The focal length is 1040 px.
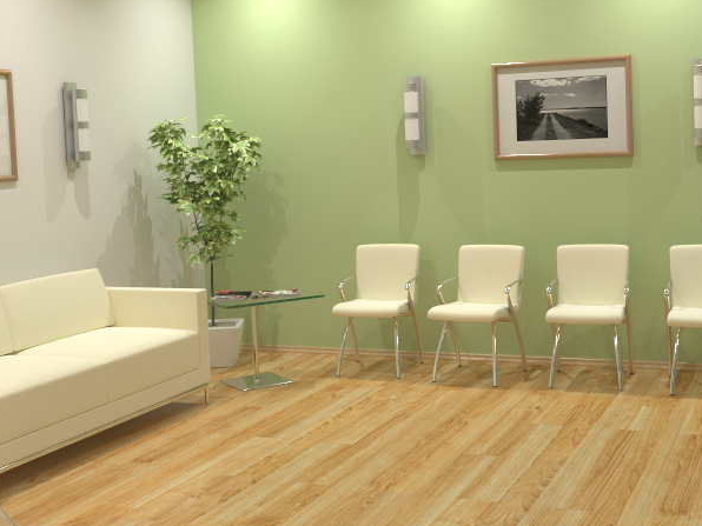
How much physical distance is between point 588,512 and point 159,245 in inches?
178

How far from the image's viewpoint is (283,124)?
8.21m

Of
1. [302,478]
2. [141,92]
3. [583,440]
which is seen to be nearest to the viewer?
[302,478]

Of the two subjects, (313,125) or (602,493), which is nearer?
(602,493)

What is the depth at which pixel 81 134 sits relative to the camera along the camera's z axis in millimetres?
7050

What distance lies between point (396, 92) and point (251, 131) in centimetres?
128

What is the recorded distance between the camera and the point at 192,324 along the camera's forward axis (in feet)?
22.0

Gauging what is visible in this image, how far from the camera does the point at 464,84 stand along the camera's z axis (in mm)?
7546

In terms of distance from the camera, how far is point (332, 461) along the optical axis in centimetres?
546

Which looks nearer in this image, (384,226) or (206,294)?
(206,294)

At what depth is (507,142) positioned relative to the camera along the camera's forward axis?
7.46 metres

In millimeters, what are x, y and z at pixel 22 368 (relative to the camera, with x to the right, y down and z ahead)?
(-1711, 550, 5581)

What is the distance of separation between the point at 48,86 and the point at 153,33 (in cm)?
129

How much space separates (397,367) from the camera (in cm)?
729

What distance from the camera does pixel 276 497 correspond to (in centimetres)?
496

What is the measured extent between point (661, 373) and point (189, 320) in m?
3.18

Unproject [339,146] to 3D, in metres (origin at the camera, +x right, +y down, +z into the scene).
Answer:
(-0.09, -0.90, 8.02)

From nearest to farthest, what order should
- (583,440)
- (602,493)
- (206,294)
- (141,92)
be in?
(602,493) < (583,440) < (206,294) < (141,92)

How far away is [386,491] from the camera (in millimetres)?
4958

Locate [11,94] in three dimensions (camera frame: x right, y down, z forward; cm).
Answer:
(-213, -106, 660)

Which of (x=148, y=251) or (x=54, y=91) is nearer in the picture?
(x=54, y=91)

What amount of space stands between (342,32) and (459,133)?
1224 millimetres

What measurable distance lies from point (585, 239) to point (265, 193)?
2.59m
